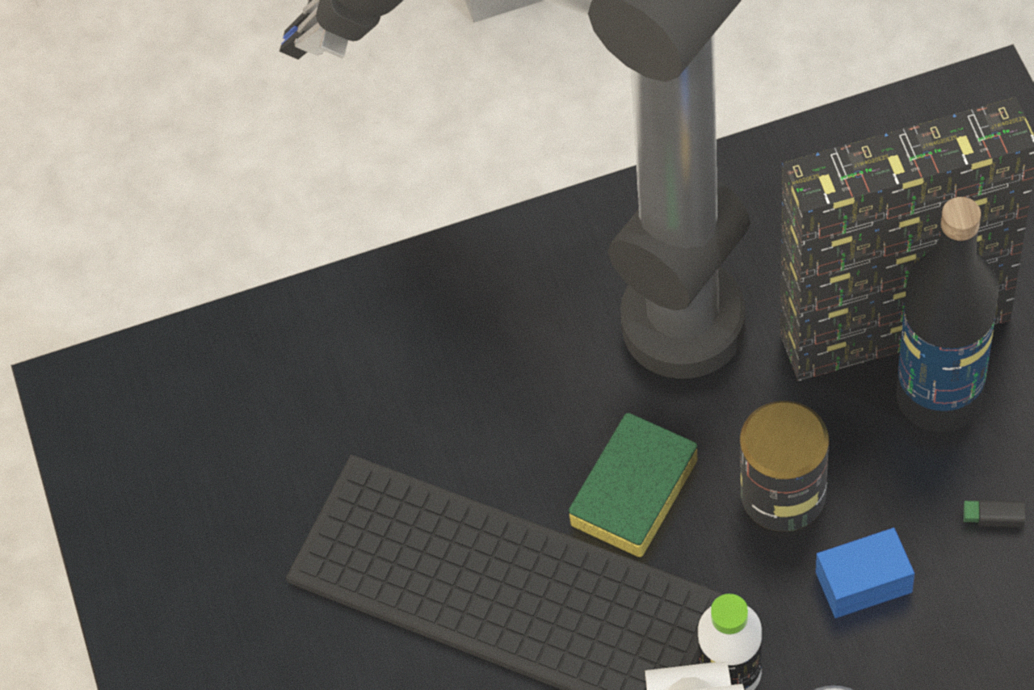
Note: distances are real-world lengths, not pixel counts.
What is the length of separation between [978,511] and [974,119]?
13.80 inches

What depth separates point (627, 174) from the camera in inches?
99.64

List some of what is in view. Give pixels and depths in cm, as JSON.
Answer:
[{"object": "sponge", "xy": [633, 484], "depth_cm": 233.7}, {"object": "plug", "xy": [995, 513], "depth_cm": 231.0}]

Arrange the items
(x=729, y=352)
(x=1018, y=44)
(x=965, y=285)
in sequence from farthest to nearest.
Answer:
1. (x=1018, y=44)
2. (x=729, y=352)
3. (x=965, y=285)

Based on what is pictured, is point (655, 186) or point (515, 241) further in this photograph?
point (515, 241)

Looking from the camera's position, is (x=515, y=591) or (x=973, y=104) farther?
(x=973, y=104)

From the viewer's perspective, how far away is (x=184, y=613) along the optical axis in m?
2.342

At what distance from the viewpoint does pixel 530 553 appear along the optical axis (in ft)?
7.631

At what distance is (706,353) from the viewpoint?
2390 mm

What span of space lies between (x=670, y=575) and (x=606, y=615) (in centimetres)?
6.6

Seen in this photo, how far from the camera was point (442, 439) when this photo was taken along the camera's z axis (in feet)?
7.898

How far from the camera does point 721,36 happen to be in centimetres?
364.4

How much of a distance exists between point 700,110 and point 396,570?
1.664ft

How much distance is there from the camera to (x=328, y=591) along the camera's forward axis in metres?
2.327

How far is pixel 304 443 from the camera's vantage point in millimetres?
2416

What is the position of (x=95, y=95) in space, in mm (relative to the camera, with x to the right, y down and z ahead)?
(-576, -341, 3677)

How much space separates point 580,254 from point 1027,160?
1.546ft

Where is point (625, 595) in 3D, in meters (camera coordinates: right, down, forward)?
(0.093, 0.214, 2.299)
